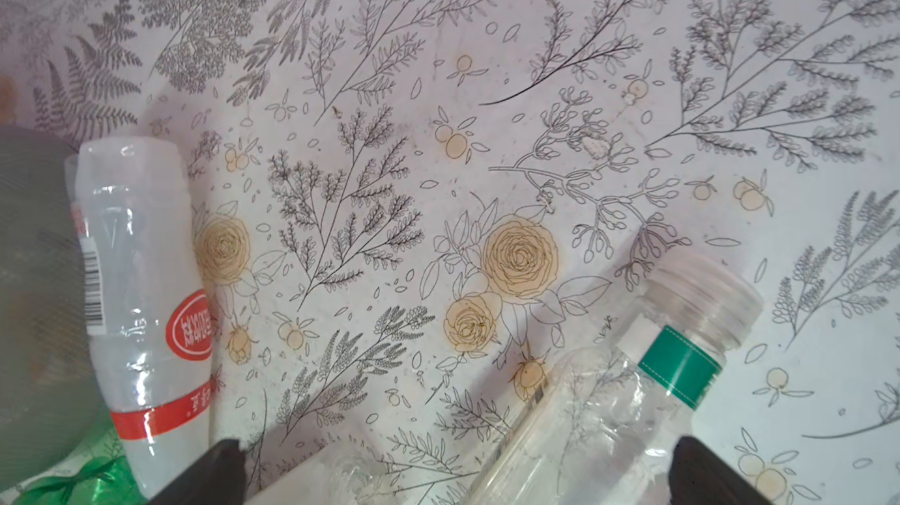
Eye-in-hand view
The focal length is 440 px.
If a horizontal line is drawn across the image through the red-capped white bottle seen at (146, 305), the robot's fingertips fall below it.
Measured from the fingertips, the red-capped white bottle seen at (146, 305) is 21 cm away.
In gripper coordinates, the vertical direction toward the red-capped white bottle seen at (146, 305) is down.
